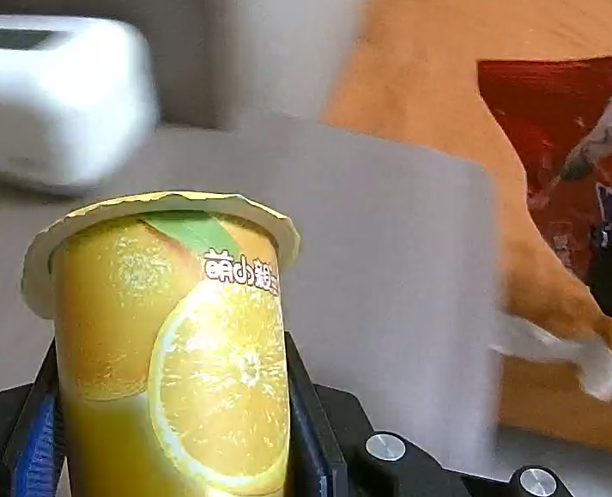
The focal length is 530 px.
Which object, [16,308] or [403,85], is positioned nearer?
[16,308]

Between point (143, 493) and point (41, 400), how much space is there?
0.084 ft

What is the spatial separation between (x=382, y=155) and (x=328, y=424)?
321 mm

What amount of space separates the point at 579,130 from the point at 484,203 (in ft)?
0.74

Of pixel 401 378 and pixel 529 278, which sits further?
pixel 529 278

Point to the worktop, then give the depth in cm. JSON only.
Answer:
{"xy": [381, 199], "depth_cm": 35.5}

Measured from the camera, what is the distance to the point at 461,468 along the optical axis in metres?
0.24

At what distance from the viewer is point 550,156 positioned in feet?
0.49

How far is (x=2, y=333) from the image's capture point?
25.4 cm

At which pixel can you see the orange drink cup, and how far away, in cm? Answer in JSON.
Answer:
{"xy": [179, 448], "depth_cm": 7.3}

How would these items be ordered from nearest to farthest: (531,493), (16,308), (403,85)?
(531,493)
(16,308)
(403,85)

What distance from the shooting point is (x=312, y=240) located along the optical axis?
324 mm

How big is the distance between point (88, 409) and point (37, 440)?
0.01 metres

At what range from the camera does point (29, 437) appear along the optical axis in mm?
71

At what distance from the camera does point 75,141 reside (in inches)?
11.63

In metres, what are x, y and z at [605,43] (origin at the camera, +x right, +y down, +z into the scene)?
(0.931, -0.565, 1.306)

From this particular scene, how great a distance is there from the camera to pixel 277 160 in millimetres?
374

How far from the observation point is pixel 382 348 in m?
0.28

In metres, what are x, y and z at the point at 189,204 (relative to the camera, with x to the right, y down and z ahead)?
(-0.019, -0.007, 0.086)
